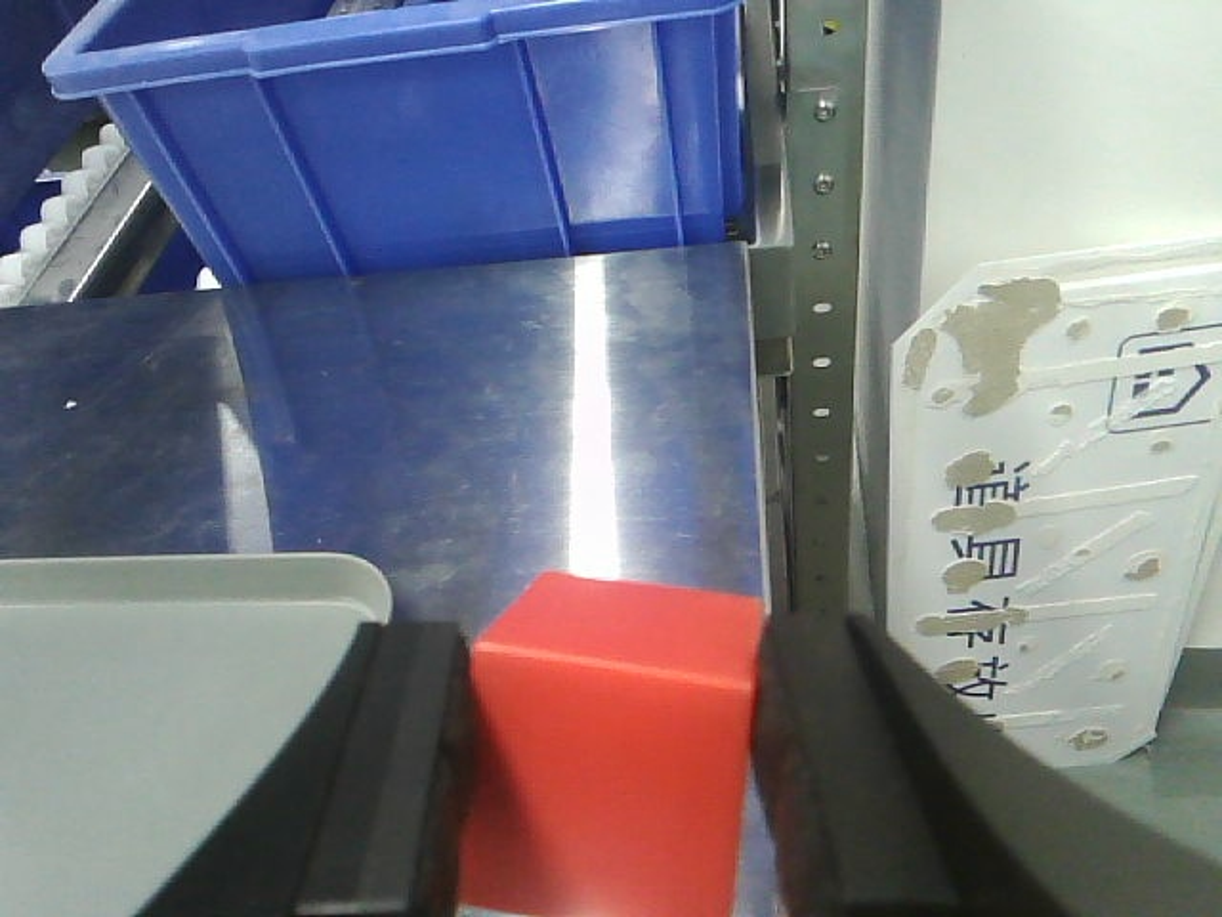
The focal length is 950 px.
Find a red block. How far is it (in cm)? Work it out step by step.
Pixel: (611, 709)
Opposite edges: (481, 737), (747, 764)
Size in the image = √((747 − 481)² + (764 − 737)²) = 267 px
Real size ≈ 3.0 cm
Depth = focal length × real size ÷ size in the image = 950 × 3.0 ÷ 267 = 10.7 cm
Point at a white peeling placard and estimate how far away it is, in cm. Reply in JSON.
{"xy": [1051, 497], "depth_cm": 84.1}
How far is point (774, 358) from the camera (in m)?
0.58
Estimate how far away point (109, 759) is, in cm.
31.2
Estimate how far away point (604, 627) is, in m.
0.11
